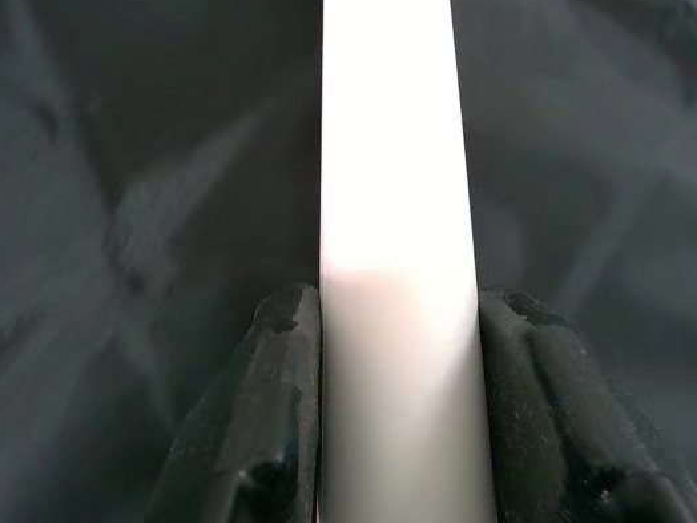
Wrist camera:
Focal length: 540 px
How far does the camera sit from the leg at (397, 193)?
3.7 inches.

Can you tell if point (669, 363) is closer to the camera than point (474, 489)?
No.

Depth difference? point (544, 281) vs. point (424, 348).
1.4 inches.

what is distance of point (261, 326) to the camera
3.1 inches.

Tell me if point (52, 0) is farther away than point (588, 366).
Yes.

Tell me how far it is between point (669, 363) and the leg at (397, 193).
2.7 inches.

